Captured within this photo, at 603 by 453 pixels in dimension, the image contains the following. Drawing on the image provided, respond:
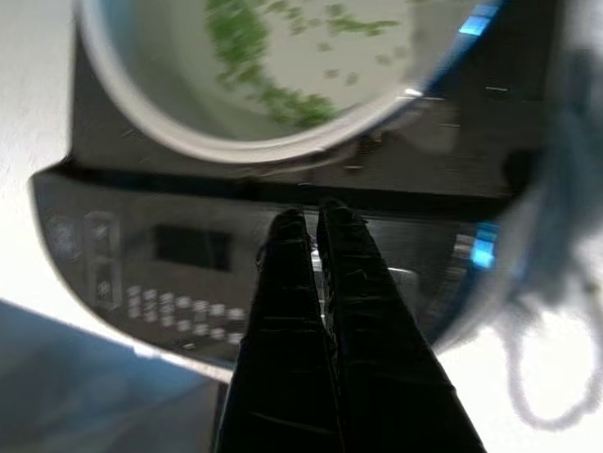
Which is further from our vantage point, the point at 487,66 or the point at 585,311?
the point at 585,311

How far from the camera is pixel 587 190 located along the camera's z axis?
32.6cm

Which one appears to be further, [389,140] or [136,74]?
[136,74]

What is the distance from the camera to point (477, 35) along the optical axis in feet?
0.68

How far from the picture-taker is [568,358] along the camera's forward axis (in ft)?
1.09

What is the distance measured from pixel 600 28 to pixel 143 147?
27.8 cm

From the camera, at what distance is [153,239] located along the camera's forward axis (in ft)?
0.79

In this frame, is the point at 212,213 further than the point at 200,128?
No

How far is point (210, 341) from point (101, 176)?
0.378 feet

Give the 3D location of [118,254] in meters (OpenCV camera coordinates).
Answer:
(-0.089, 0.014, 0.252)

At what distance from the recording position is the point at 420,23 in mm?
314

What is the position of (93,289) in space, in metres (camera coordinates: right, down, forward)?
(-0.106, 0.032, 0.262)

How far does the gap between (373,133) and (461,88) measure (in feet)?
0.12

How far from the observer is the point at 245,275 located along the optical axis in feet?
0.72

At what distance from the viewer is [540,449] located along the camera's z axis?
13.36 inches

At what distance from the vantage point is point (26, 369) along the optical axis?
0.78 metres

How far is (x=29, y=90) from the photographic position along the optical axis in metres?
0.57

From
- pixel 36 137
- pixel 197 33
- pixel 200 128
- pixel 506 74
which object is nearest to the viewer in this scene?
pixel 506 74

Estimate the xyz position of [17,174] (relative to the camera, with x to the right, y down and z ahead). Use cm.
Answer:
(-31.9, -5.9, 57.7)

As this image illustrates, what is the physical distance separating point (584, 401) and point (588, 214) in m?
0.12

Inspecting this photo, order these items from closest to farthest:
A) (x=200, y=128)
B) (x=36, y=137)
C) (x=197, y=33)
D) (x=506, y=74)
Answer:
(x=506, y=74) → (x=200, y=128) → (x=197, y=33) → (x=36, y=137)

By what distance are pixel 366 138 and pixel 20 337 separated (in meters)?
0.74

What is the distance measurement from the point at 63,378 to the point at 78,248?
27.38 inches
